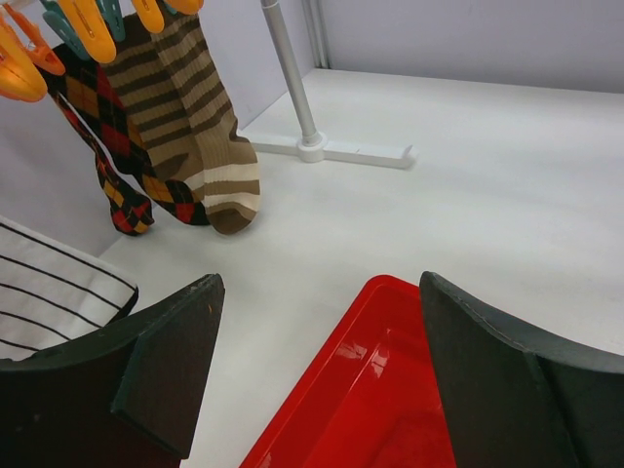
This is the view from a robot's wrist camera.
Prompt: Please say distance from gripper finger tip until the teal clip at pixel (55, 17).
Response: 14.8 in

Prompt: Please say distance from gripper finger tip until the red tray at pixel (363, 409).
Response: 10.7 in

